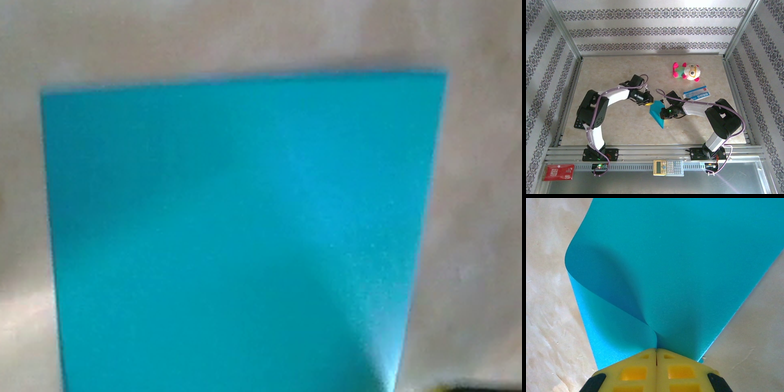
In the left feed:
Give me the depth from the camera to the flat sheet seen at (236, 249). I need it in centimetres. 13.6 centimetres, roughly.
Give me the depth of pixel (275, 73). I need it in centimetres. 12.8 centimetres, roughly.
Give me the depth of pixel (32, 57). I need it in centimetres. 9.9 centimetres, roughly.
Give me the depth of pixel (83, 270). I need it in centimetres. 11.5 centimetres, roughly.
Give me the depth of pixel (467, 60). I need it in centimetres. 16.6 centimetres, roughly.
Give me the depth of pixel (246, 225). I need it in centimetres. 13.5 centimetres, roughly.
